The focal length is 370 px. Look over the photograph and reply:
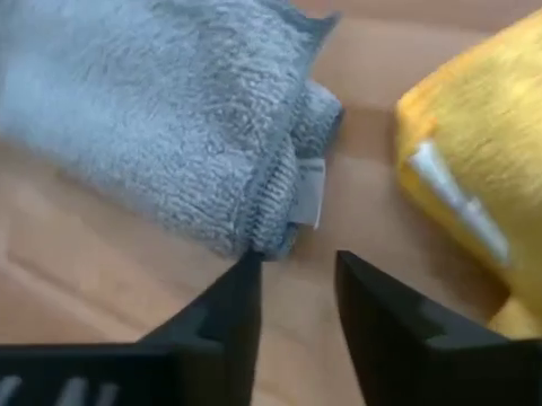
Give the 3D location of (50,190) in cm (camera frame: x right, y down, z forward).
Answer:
(-10.6, -0.6, 17.3)

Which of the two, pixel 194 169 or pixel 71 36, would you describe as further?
pixel 71 36

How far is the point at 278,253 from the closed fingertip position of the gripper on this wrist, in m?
0.016

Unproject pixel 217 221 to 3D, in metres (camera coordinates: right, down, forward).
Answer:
(-0.018, 0.006, 0.123)

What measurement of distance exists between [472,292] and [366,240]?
0.112 feet

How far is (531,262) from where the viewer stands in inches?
3.71

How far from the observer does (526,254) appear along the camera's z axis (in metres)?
0.094

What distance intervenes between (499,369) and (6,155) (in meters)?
0.221

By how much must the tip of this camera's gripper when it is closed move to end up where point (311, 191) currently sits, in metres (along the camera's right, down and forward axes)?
(0.004, -0.023, 0.014)

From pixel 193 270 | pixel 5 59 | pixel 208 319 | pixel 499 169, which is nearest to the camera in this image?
pixel 208 319

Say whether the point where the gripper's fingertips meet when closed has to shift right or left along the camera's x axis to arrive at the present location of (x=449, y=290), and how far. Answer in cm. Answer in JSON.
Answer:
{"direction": "right", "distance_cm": 4.6}

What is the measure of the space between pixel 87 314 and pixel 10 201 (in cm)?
7.4

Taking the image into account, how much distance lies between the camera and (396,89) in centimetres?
11.8

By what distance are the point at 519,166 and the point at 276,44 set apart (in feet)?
0.269

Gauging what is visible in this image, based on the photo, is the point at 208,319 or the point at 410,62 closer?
the point at 208,319

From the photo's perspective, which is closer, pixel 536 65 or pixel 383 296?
pixel 383 296

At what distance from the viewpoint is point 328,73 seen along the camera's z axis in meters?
0.127

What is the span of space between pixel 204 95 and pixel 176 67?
0.019 metres

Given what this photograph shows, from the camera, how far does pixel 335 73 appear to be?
0.412 ft

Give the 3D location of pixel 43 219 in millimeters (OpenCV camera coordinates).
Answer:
(-110, 8, 174)

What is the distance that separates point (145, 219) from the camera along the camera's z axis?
6.02 inches

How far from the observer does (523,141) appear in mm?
94

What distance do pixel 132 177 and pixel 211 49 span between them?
0.057m

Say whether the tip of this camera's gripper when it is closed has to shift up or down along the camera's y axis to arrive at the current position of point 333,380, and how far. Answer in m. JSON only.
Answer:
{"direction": "down", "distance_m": 0.041}

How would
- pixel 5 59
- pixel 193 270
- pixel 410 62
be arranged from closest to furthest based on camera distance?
pixel 410 62, pixel 193 270, pixel 5 59

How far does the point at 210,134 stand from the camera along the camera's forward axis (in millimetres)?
131

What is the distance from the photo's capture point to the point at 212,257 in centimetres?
14.1
